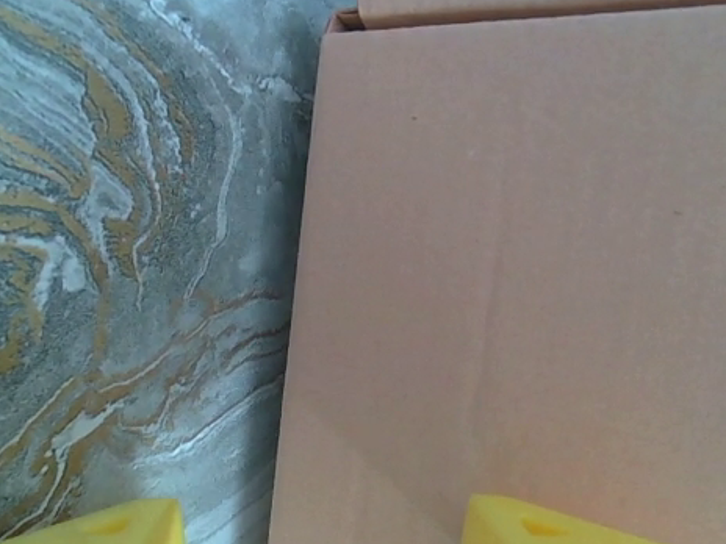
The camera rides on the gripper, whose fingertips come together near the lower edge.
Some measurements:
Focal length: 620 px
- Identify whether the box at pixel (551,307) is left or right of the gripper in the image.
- Right.
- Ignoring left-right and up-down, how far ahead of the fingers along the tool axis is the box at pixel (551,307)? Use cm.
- 0.9cm.
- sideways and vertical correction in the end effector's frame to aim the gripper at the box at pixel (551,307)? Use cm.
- Right: 3.2cm / up: 3.3cm.
